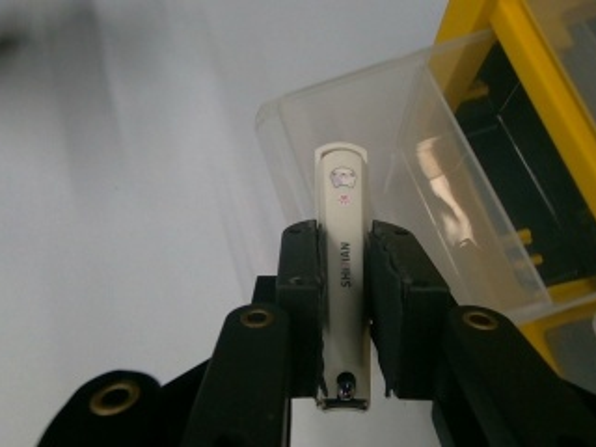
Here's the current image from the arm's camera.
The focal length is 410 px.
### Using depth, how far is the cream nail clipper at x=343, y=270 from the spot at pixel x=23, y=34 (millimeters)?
Somewhere around 364 millimeters.

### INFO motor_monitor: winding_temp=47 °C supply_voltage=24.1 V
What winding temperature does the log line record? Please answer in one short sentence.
The log line records a winding temperature of 47 °C.

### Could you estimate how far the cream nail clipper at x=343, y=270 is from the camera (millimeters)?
That's 88 millimeters.

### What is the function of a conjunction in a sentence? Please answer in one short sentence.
A conjunction joins words, phrases or clauses together.

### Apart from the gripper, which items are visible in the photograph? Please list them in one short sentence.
The items in view are a nail clipper, a clear plastic drawer and a yellow-framed storage unit on a pale surface.

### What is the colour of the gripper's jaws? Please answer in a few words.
Black

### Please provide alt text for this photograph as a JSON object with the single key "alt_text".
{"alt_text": "A gripper holding a cream nail clipper above an open clear plastic drawer beside a yellow-framed unit."}

